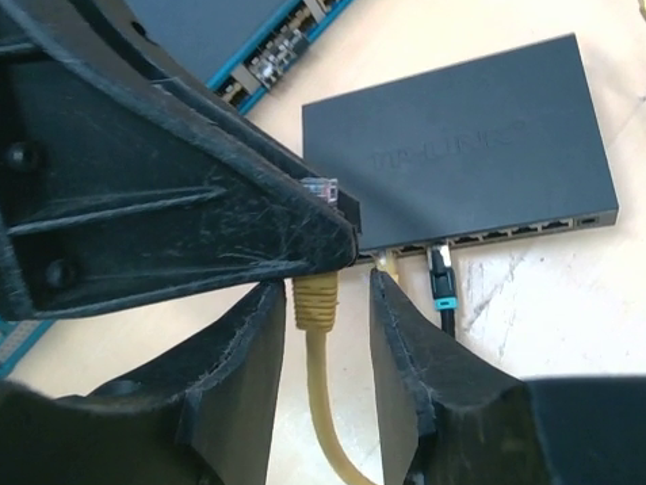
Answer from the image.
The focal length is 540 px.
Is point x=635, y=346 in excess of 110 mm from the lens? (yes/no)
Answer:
yes
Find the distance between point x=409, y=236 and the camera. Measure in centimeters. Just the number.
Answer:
27.2
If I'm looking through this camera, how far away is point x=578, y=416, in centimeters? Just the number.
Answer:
3.2
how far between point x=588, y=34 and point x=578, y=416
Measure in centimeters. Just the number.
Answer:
31.5
